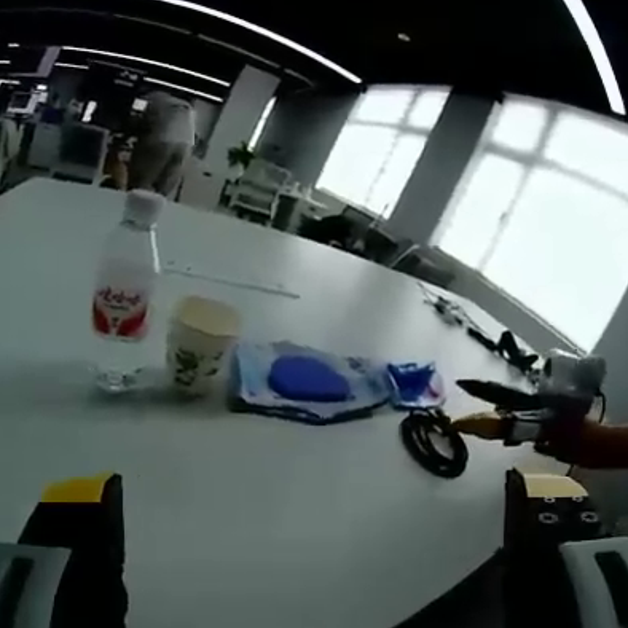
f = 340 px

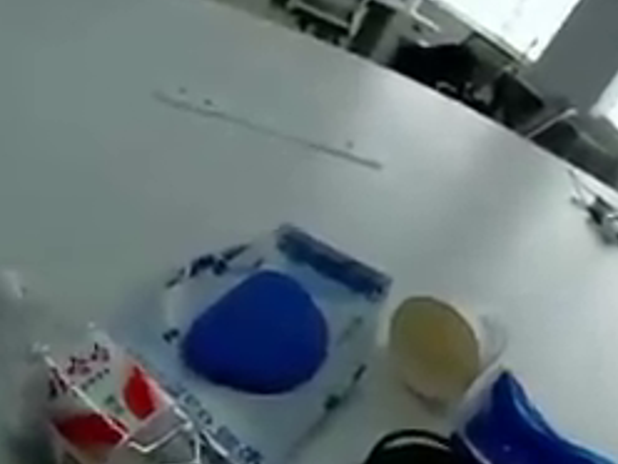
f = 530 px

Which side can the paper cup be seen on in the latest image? Right.
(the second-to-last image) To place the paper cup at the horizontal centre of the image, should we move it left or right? Right.
